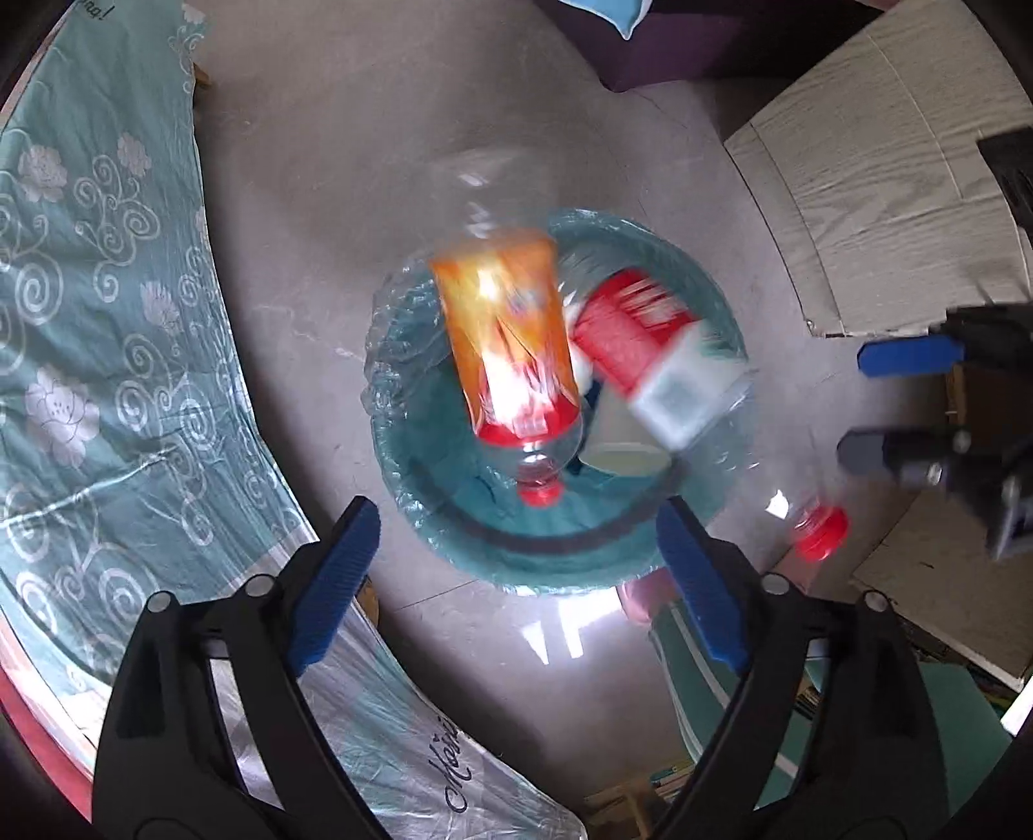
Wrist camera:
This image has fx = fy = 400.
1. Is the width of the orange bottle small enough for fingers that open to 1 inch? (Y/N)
N.
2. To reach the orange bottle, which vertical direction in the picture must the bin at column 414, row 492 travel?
Up.
